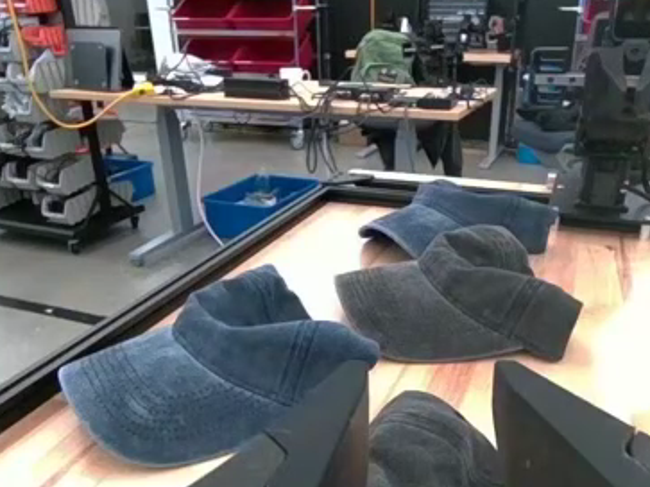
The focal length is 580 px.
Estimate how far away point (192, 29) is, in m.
5.032
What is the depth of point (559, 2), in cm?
419.4
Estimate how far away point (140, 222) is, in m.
3.441
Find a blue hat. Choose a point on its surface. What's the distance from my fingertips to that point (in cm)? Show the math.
Where the fingertips would meet: at (434, 391), depth ≈ 11.0 cm
Blue hat: at (444, 210), depth ≈ 64.6 cm
Forward = object depth - fingertip depth = 64.6 - 11.0 = 53.6 cm
Right of the fingertips ≈ 6.1 cm
Down from the fingertips ≈ -10.8 cm
Total distance = √(forward² + right² + down²) = √(53.6² + 6.1² + (-10.8)²) = 55.0 cm
